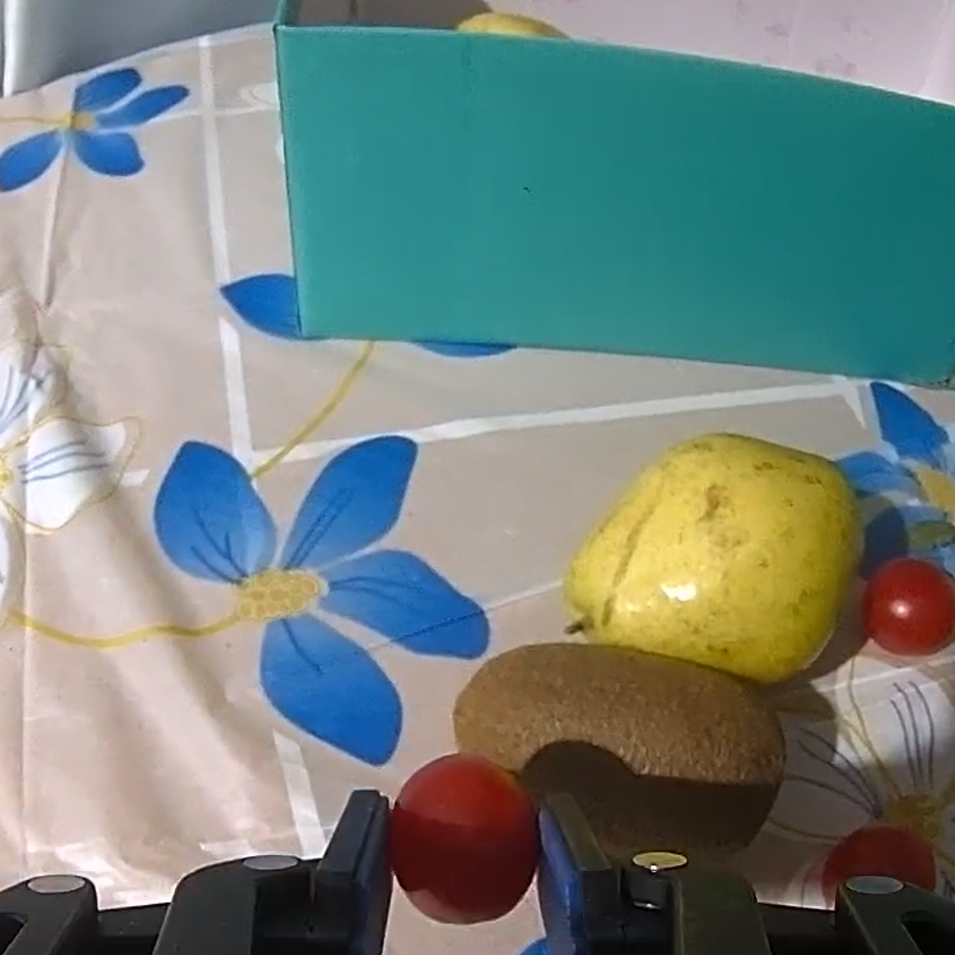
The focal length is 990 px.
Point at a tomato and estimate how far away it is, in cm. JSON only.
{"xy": [463, 841], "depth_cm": 13.4}
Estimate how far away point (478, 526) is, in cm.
27.1
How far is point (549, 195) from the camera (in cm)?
26.4
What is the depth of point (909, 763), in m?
0.234
